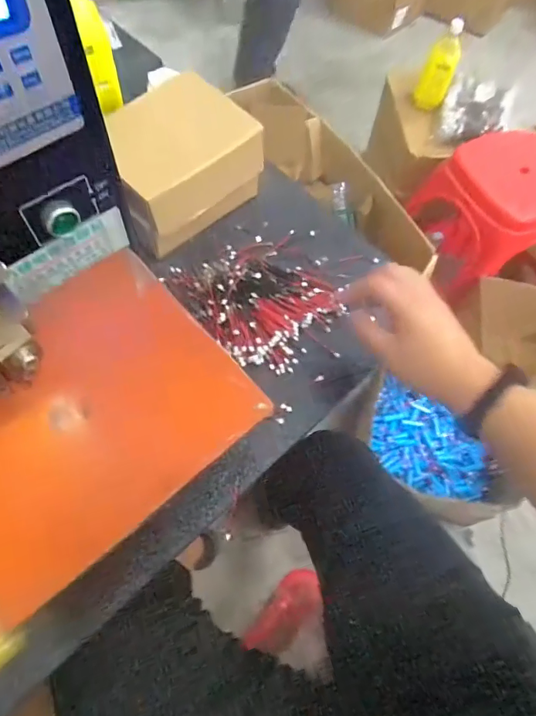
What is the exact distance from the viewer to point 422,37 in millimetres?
1826

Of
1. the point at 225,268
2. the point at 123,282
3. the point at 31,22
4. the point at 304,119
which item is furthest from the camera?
the point at 304,119

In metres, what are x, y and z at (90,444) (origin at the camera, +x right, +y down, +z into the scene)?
(-0.132, 0.064, 0.326)

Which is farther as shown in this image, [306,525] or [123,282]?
[306,525]

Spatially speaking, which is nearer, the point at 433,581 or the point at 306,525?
the point at 433,581

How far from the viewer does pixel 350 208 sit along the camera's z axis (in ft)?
3.521

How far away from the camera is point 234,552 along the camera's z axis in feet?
3.527

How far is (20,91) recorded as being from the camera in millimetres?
287

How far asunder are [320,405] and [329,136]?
32.73 inches

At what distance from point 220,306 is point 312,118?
0.751m

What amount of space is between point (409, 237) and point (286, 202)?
1.583 feet

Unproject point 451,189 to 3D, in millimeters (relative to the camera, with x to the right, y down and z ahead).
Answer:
(433, -399, 1038)

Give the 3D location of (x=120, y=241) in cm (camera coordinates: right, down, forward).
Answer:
(-15.1, -11.9, 44.9)

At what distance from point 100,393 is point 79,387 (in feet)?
0.051

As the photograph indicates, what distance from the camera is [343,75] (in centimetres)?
201.7

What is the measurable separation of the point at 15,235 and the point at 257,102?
0.857 meters

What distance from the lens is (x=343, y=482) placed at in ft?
2.015

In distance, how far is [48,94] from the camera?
299 millimetres

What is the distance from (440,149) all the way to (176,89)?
0.945 metres

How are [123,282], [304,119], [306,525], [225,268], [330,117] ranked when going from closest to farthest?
[123,282] → [225,268] → [306,525] → [304,119] → [330,117]

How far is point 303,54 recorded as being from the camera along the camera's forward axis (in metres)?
2.074

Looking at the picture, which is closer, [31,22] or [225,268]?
[31,22]

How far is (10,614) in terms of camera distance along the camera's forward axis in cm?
27.1
